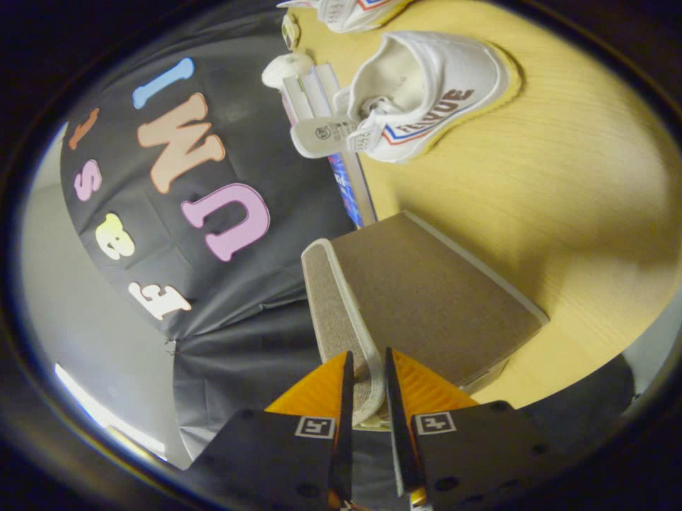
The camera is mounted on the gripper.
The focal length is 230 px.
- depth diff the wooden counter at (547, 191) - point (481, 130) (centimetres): -3
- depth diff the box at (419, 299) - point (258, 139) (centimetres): -50
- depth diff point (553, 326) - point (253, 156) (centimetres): -59
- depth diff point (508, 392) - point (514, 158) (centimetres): 9
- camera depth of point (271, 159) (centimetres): 73
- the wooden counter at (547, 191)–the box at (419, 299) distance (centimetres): 14
